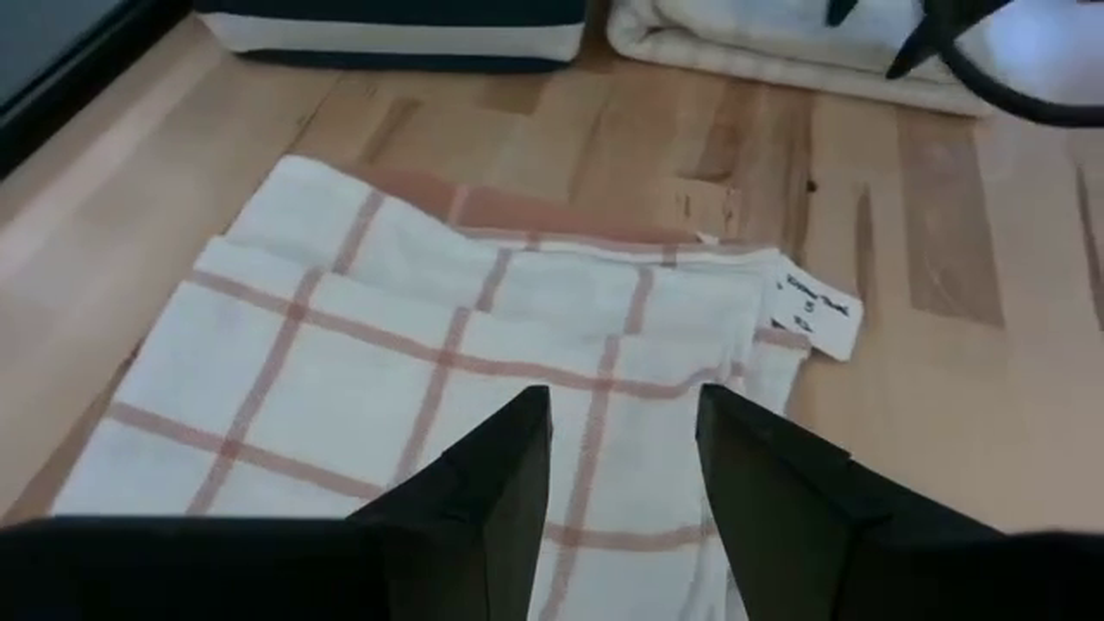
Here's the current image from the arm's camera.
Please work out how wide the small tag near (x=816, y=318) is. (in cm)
roughly 4.5 cm
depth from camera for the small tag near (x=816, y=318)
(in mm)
roughly 266 mm
